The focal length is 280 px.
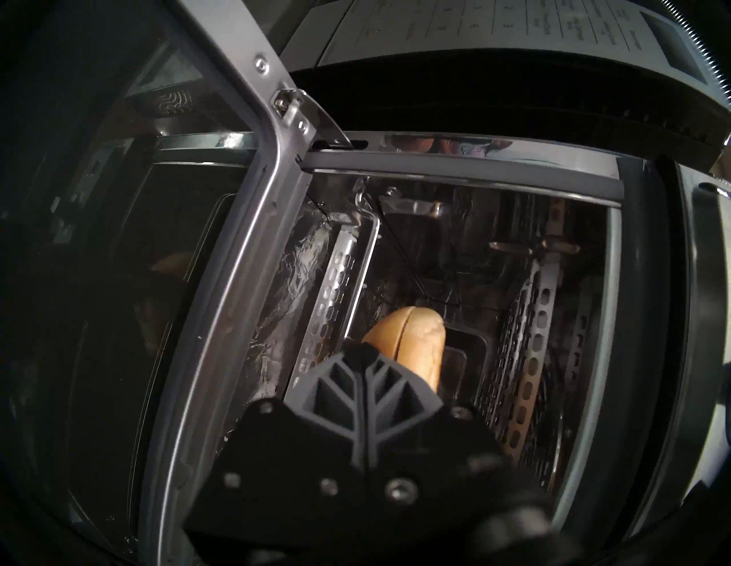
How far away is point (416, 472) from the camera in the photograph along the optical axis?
0.053 m

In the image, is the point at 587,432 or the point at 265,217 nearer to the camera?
the point at 587,432

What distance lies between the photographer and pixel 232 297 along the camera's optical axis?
0.126 meters

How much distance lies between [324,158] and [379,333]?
0.099 m

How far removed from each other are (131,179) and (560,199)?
0.209m

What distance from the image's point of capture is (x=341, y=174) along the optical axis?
0.489ft

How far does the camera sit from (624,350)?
0.270ft

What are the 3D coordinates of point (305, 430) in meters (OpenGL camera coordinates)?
(-0.013, -0.037, -0.063)

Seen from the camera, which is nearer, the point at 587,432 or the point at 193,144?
the point at 587,432

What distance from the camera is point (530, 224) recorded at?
0.136 meters

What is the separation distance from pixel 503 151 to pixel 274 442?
142mm

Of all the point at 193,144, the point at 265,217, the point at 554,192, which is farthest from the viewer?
the point at 193,144

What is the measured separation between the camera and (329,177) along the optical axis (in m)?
0.155

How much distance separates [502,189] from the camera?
0.118 metres

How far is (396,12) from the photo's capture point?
14.6 cm

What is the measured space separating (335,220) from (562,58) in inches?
6.45

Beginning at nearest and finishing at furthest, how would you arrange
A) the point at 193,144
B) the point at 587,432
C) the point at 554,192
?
the point at 587,432, the point at 554,192, the point at 193,144

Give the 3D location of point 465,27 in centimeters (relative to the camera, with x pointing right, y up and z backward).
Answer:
(5.4, 13.0, -12.2)

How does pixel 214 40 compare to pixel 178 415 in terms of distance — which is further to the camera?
pixel 178 415

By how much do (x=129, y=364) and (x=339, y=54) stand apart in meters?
0.220

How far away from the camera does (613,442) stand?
2.94 inches

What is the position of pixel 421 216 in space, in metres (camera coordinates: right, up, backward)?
(0.035, 0.035, -0.158)

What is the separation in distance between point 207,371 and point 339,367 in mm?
69
